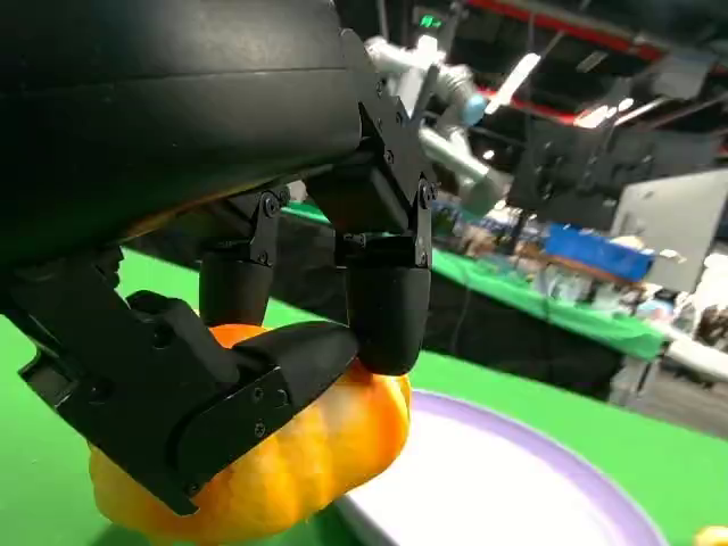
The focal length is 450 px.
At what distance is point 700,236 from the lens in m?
1.241

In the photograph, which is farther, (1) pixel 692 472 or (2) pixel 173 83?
(1) pixel 692 472

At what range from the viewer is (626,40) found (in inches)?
151.53

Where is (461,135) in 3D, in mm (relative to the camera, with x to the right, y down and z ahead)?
(368, -563, 1808)

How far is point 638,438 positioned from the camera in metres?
0.497

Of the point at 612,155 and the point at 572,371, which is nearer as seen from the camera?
the point at 572,371

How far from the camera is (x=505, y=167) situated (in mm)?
5632

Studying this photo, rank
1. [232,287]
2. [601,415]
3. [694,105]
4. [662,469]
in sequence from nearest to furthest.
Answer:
[232,287] < [662,469] < [601,415] < [694,105]

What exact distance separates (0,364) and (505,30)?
503.6 centimetres

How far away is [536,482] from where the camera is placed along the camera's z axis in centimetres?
30.1

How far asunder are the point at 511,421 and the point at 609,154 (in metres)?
2.274

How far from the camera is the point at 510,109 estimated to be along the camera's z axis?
555.3 centimetres

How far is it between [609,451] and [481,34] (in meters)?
4.964

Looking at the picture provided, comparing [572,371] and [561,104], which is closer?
[572,371]

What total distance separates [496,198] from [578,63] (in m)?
4.079

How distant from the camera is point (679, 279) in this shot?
1249mm

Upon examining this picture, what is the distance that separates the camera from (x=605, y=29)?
3.769 meters

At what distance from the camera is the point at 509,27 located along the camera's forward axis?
431.5 centimetres

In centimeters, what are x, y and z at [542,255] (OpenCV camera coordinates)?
(44.0, -5.0, 114.7)

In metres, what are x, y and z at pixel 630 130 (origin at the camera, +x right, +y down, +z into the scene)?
(1.263, -0.704, 2.152)

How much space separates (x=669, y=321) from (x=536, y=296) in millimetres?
1086

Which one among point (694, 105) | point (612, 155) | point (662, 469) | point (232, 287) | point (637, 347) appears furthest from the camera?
point (694, 105)

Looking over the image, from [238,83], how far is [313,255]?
100.6cm
